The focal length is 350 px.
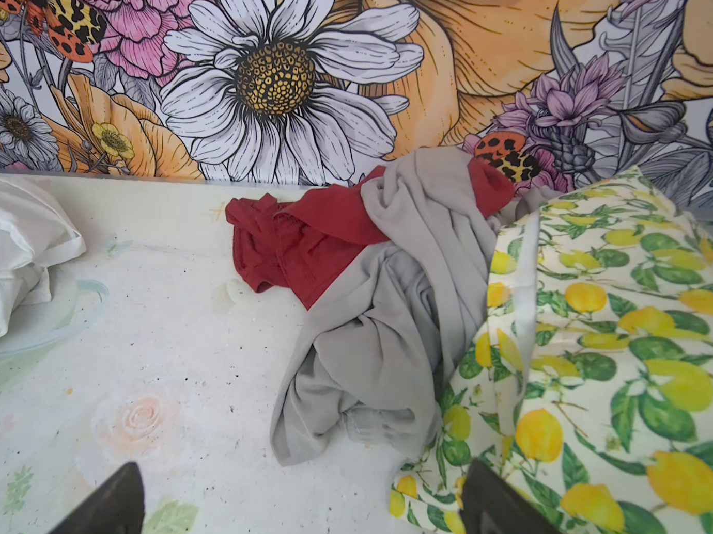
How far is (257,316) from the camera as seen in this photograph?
0.367 m

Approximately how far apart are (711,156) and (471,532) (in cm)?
54.5

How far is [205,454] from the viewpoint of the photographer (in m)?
0.281

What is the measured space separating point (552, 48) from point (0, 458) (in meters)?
0.643

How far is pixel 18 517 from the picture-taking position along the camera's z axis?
241 millimetres

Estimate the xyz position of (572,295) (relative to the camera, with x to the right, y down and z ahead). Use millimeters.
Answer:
(134, 18, 245)

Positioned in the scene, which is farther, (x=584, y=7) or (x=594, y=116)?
(x=594, y=116)

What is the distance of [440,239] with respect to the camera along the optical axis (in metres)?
0.289

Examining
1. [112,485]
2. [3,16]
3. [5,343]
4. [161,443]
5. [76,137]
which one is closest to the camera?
[112,485]

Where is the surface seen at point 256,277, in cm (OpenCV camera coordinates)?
(-11.4, 1.2, 37.3)

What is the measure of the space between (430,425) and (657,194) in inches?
10.50

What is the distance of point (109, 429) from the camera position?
0.287 metres

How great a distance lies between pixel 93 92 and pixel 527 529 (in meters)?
0.611

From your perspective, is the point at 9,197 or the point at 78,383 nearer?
the point at 78,383

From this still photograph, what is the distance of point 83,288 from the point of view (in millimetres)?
379

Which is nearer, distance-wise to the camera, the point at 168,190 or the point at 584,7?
the point at 584,7

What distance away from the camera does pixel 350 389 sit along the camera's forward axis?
0.823ft

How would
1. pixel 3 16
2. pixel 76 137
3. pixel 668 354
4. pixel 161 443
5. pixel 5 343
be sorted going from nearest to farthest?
pixel 668 354 < pixel 161 443 < pixel 5 343 < pixel 3 16 < pixel 76 137

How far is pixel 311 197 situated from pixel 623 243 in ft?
0.861

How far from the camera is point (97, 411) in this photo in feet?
0.969

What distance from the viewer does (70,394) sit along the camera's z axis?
303 mm

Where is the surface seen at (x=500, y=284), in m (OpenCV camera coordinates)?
(0.102, 0.013, 0.273)

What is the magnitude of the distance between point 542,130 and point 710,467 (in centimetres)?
36.4
